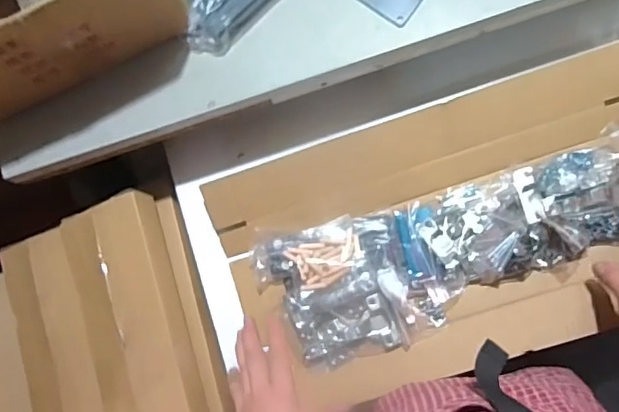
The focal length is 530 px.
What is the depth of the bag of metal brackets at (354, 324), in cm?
60.6
